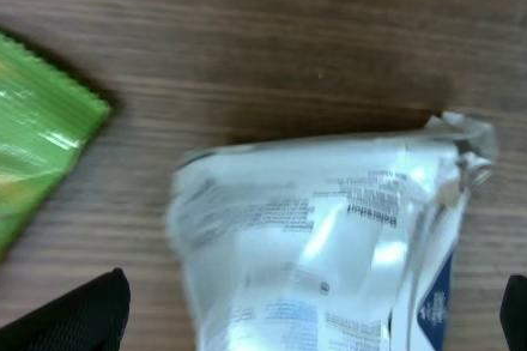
What move in the plane at right angles to the fingers makes the tool tip face the colourful printed packet at (19, 116) head-on? Round it. Tell me briefly.
Answer:
The offset is 0.08 m left and 0.04 m up.
fingertips to the colourful printed packet at (19, 116), forward component along the approach axis only? Round it. Tell me briefly.
Answer:
The colourful printed packet at (19, 116): 0.02 m.
